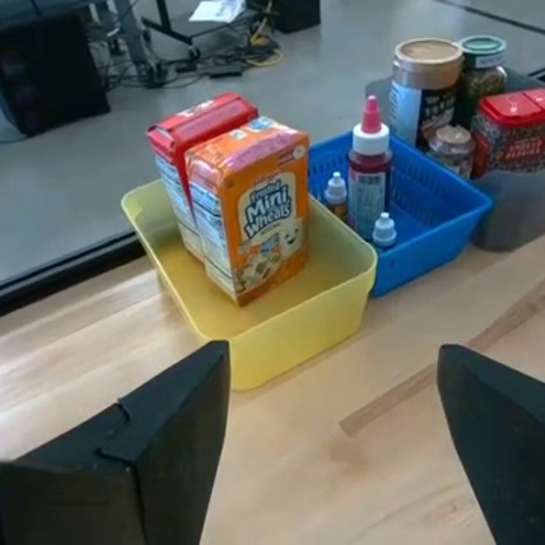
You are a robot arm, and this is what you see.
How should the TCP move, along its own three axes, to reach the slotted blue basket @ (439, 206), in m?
0.112 right, 0.029 down, 0.305 forward
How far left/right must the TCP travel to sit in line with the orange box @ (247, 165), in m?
0.038 left
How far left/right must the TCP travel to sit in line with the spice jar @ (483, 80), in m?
0.161 right
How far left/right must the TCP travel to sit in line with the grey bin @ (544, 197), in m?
0.180 right
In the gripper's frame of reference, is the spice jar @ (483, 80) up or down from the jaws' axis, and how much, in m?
0.071 up
